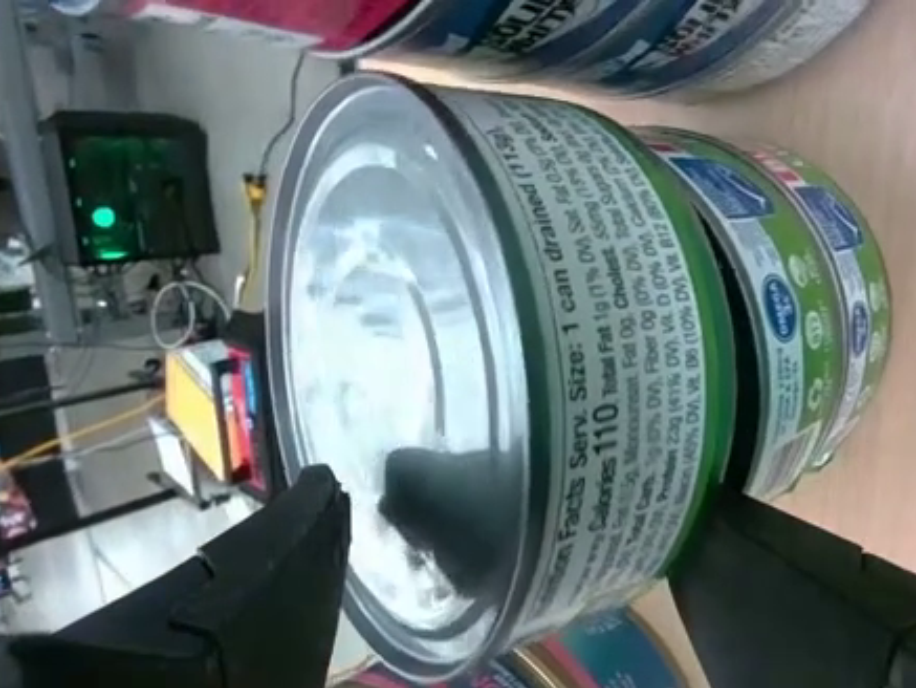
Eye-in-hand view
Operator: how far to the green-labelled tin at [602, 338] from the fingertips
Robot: ~4 centimeters.
